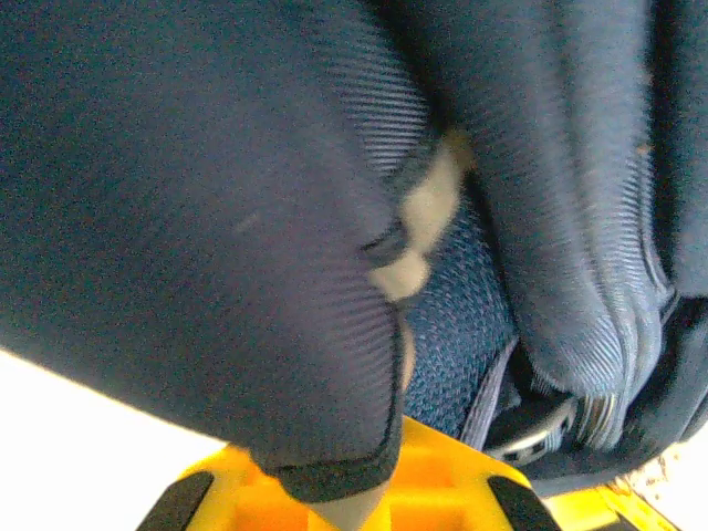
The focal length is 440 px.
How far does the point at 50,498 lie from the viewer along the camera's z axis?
0.401ft

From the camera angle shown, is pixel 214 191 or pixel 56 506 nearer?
pixel 214 191

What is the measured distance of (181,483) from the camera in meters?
0.060

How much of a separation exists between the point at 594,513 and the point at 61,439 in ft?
0.804

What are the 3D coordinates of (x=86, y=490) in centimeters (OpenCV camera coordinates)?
(-7.8, 6.7, 12.9)

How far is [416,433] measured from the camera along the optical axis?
3.01 inches

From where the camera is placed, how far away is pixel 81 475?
4.97 inches

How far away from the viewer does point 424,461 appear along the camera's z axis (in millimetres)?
70

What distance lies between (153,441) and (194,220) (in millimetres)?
118

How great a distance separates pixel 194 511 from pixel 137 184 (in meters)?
0.041

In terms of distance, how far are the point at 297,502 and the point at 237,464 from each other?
1.3 cm

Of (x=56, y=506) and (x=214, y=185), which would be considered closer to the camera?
(x=214, y=185)

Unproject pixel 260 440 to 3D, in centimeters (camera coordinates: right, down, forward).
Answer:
(-1.2, 2.3, 5.9)

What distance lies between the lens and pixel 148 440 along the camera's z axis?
13.8cm

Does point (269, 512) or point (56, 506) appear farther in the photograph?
point (56, 506)

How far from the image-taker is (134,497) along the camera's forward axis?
0.141m

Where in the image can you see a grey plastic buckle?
[542, 426]

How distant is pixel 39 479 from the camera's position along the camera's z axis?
119 mm
